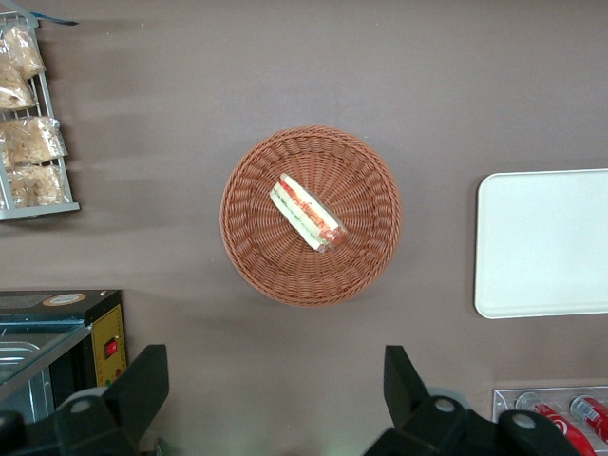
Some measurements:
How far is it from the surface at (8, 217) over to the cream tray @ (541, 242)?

812 millimetres

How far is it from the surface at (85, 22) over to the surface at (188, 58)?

164 millimetres

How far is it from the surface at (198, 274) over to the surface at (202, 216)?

101 millimetres

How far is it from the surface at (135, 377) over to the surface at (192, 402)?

630 millimetres

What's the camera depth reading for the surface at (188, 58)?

578 millimetres

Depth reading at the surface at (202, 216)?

620 millimetres

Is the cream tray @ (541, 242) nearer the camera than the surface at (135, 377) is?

no

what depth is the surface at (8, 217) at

479 millimetres

